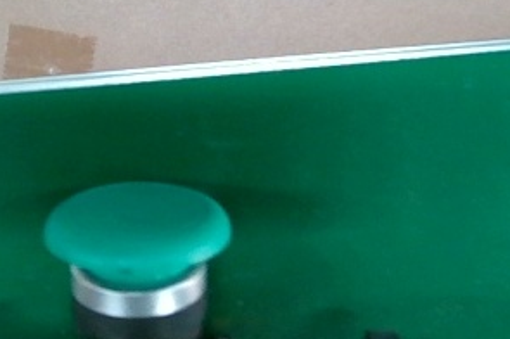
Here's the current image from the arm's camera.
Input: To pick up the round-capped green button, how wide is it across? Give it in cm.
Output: 3.9 centimeters.
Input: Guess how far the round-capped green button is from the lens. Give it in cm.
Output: 14.0 centimeters.
